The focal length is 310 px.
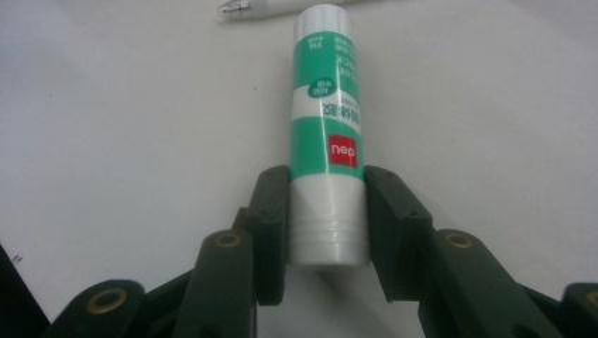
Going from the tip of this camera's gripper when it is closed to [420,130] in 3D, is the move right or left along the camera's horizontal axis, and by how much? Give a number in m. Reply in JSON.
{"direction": "right", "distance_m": 0.042}

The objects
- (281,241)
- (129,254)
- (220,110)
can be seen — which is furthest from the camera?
(220,110)

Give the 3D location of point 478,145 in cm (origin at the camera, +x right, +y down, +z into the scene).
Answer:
(7.4, -1.0, 12.4)

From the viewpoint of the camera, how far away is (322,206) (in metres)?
0.078

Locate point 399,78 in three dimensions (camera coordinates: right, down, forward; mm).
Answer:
(45, -41, 135)

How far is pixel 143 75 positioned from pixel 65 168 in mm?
50

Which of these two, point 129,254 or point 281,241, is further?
point 129,254

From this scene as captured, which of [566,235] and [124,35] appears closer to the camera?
[566,235]

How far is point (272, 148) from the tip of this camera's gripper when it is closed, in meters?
0.028

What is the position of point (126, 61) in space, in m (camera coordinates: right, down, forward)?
(-0.078, -0.050, 0.139)

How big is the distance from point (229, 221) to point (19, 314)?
2.97 inches

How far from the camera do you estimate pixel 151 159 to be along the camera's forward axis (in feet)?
0.400

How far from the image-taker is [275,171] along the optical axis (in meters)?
0.092

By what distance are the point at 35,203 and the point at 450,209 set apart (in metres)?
0.158

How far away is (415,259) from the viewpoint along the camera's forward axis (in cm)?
7.1

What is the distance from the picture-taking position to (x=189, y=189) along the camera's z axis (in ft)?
0.387

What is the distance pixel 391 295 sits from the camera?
0.240 ft

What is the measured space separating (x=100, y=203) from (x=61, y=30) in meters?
0.093

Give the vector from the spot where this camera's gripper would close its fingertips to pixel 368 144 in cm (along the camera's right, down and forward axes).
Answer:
(2.0, -1.9, 1.2)

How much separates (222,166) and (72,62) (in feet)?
0.292

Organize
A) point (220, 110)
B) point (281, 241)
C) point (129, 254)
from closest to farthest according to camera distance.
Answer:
point (281, 241), point (129, 254), point (220, 110)

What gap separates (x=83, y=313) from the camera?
52 millimetres

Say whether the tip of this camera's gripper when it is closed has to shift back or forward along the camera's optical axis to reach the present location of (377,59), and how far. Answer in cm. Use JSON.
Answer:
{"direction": "forward", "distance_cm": 2.7}

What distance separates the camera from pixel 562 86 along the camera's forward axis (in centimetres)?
13.4

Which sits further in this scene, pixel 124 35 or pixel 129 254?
pixel 124 35

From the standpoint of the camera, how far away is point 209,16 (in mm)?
148

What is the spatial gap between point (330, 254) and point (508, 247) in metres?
0.077
